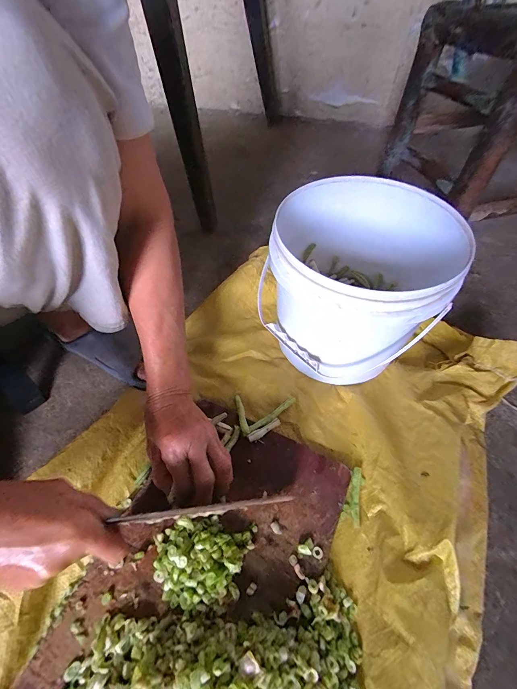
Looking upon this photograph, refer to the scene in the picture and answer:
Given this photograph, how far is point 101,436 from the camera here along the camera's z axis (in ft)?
1.192

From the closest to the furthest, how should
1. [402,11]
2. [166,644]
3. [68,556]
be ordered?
[68,556], [166,644], [402,11]

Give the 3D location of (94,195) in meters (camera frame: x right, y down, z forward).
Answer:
(-0.102, -0.092, 0.188)

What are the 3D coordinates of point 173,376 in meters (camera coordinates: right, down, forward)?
(-0.102, 0.038, 0.364)

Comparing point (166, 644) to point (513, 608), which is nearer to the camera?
point (166, 644)

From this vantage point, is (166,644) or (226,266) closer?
(166,644)

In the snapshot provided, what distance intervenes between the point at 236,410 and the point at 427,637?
27.3cm

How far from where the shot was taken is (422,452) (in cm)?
34.7

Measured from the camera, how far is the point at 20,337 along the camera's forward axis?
448mm

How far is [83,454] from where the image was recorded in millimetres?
347

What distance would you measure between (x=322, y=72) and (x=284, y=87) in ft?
0.363

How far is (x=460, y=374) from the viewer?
1.301 ft

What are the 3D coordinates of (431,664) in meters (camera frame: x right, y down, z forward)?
(0.134, 0.248, 0.235)

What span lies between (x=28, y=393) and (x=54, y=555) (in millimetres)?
277

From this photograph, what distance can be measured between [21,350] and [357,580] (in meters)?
0.524

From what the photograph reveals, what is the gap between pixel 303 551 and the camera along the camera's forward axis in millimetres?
312

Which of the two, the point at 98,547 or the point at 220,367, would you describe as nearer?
the point at 98,547

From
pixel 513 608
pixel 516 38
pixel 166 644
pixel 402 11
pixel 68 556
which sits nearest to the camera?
pixel 68 556

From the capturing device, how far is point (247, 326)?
0.495 m

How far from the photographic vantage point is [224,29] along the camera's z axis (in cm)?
81.7

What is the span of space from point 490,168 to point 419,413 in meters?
0.391

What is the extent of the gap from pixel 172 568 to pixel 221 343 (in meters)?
0.283

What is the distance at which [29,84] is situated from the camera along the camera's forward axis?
13.6 cm
